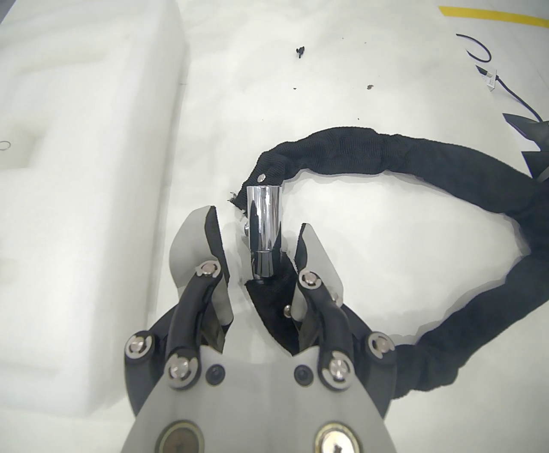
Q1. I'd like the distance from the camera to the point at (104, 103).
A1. About 0.127 meters

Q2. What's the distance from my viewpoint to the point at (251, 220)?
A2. About 0.108 meters

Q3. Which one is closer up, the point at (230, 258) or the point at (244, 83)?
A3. The point at (230, 258)

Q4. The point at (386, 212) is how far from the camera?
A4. About 0.143 meters

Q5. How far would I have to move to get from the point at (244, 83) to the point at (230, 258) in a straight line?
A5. About 0.154 meters

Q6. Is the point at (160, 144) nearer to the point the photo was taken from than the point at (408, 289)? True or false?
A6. False

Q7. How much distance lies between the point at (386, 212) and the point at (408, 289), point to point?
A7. About 0.053 meters

